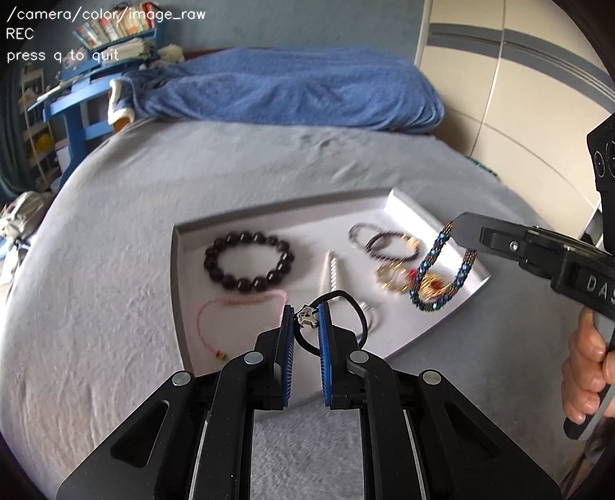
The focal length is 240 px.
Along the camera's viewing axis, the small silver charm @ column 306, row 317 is 118 mm out.
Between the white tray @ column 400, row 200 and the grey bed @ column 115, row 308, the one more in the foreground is the grey bed.
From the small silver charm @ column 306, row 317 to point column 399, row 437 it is 80 mm.
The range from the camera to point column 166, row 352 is 153 mm.
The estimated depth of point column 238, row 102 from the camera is 694 mm.
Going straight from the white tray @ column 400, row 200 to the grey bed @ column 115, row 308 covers 368 mm.
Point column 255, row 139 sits 528 mm from the camera.
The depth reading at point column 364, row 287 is 225 mm.
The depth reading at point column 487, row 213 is 408 mm.
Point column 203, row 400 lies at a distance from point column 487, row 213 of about 571 mm.
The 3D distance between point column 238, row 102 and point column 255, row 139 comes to 330 mm.
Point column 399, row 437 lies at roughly 43 mm from the camera.
